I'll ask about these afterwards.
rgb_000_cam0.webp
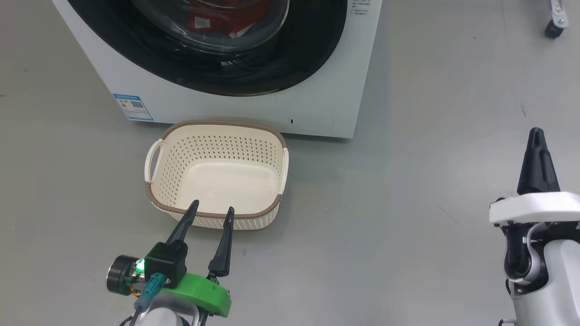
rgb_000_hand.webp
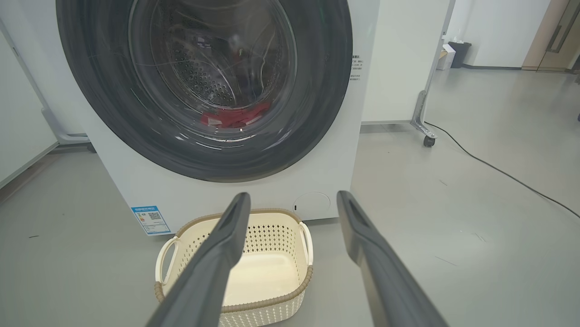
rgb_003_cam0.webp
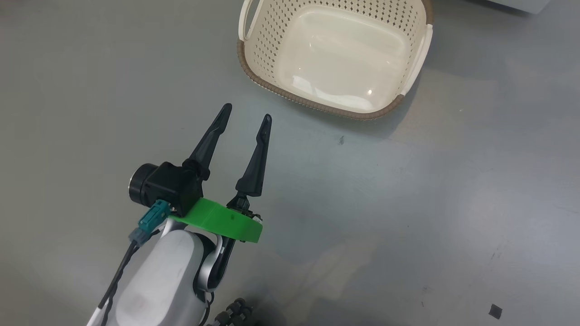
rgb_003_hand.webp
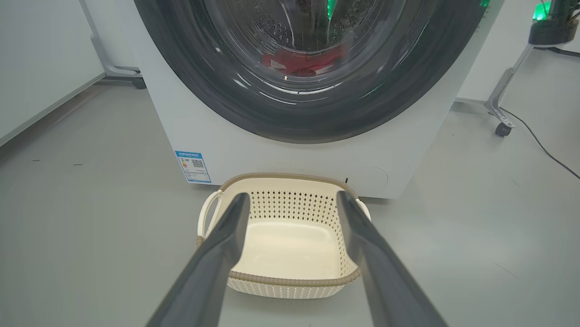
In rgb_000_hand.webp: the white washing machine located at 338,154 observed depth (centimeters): 50.3
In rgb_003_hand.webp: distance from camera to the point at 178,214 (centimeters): 46.5
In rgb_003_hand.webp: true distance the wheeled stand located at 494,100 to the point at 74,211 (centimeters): 139.2
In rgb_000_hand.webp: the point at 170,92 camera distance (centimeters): 40.9
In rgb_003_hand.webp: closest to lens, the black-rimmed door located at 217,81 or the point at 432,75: point at 432,75
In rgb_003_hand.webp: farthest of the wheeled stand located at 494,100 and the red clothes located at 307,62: wheeled stand
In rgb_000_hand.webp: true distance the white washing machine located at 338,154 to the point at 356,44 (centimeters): 21.9
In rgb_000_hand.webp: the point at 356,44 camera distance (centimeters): 37.7
